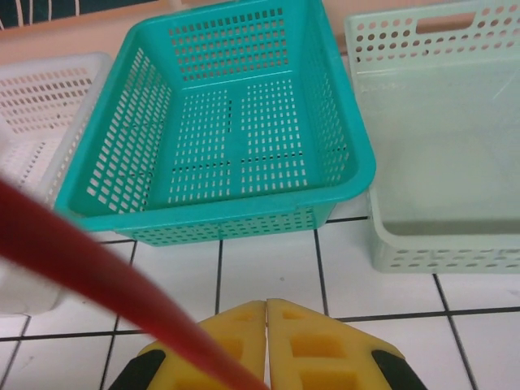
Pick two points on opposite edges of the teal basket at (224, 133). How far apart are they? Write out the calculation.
Actual size ≈ 26.0 cm
Opposite edges: (83, 136), (356, 106)
Size in pixels = √((356 - 83)² + (136 - 106)²) = 275 px
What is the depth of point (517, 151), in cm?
34.3
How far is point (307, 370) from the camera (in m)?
0.058
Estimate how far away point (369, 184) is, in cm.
22.8
